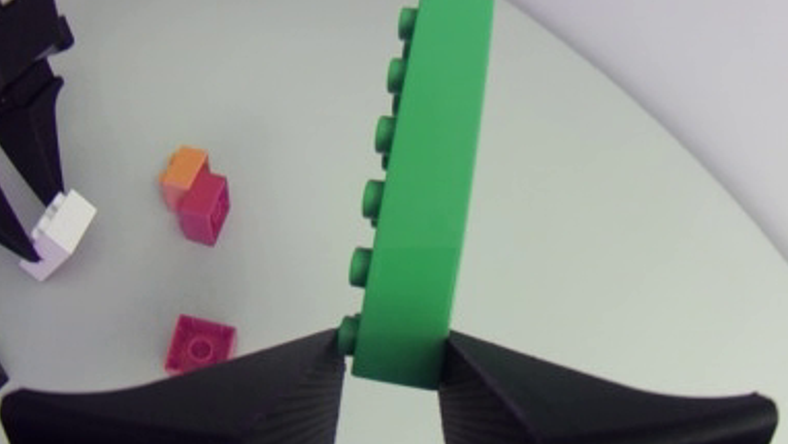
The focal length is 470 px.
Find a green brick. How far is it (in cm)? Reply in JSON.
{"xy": [425, 178], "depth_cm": 12.1}
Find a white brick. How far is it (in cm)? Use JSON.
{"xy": [60, 228], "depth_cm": 19.5}
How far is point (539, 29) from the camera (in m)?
0.539
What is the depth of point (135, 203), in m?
0.276
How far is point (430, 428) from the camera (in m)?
0.241
